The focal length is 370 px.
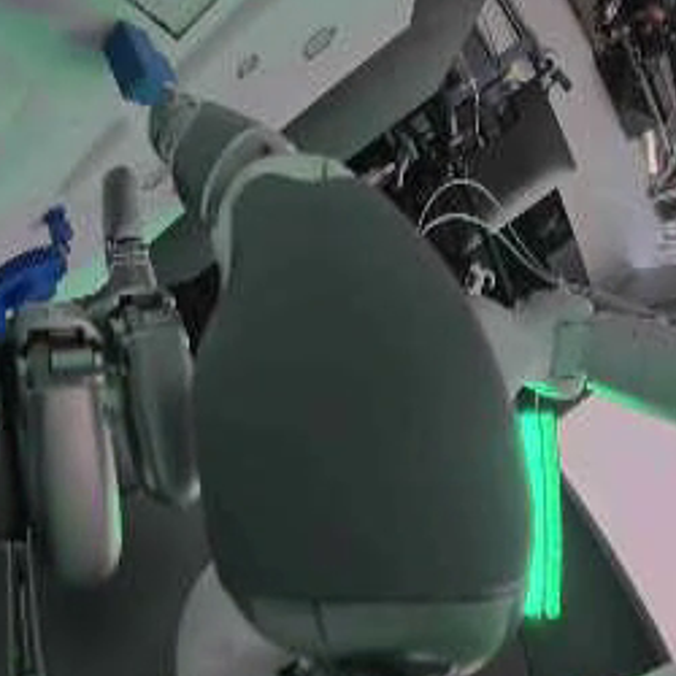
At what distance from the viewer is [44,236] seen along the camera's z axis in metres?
0.17

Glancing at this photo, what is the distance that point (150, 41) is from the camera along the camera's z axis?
98 mm

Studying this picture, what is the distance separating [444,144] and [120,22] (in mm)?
855

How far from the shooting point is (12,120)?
3.10 inches

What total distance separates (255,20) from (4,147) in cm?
11.4

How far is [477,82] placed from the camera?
1241 millimetres

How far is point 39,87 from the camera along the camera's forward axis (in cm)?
7.8

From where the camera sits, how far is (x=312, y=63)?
203mm

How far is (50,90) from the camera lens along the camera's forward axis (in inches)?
3.29

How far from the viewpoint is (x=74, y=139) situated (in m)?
0.12

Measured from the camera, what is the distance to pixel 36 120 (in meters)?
0.09

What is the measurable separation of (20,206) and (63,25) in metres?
0.10

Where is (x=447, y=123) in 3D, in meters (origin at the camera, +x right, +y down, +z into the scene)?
(0.271, -0.373, 0.778)

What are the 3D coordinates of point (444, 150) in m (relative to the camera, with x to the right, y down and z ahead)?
(0.272, -0.341, 0.828)

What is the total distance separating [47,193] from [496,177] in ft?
5.01

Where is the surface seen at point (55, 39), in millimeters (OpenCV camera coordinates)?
(-79, -71, 68)
